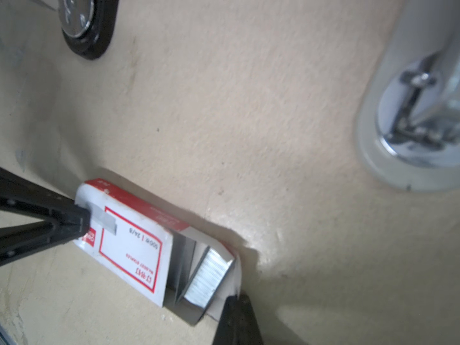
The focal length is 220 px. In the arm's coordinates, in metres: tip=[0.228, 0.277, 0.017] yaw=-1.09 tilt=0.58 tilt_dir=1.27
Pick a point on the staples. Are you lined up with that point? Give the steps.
Staples: pixel (208, 278)
Spot straight below the gripper: (239, 304)
Offset right in the picture ≈ -0.011 m
Offset up in the picture ≈ 0.014 m
Picture right, in the arm's axes = (cos(yaw), sin(yaw)) = (cos(-1.09), sin(-1.09)) = (0.462, -0.887)
Picture up, in the arm's axes = (-sin(yaw), cos(yaw)) = (0.887, 0.462)
Move = offset right · picture right + offset up · picture up = -0.011 · (0.462, -0.887) + 0.014 · (0.887, 0.462) = (0.007, 0.016) m
Target = tip + move = (0.228, 0.277) + (0.007, 0.016) = (0.235, 0.293) m
Length of the move = √(0.007² + 0.016²) = 0.017 m
Lined up (within 0.02 m)? 0.017 < 0.02, so yes
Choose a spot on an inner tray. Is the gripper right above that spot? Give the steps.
Inner tray: pixel (194, 314)
Spot straight below the gripper: (239, 304)
Offset right in the picture ≈ -0.019 m
Offset up in the picture ≈ -0.004 m
Picture right, in the arm's axes = (cos(yaw), sin(yaw)) = (cos(-1.09), sin(-1.09)) = (0.462, -0.887)
Picture up, in the arm's axes = (-sin(yaw), cos(yaw)) = (0.887, 0.462)
Move = offset right · picture right + offset up · picture up = -0.019 · (0.462, -0.887) + (-0.004) · (0.887, 0.462) = (-0.012, 0.015) m
Target = tip + move = (0.228, 0.277) + (-0.012, 0.015) = (0.216, 0.292) m
Length of the move = √((-0.012)² + 0.015²) = 0.019 m
Lined up (within 0.02 m)? 0.019 < 0.02, so yes
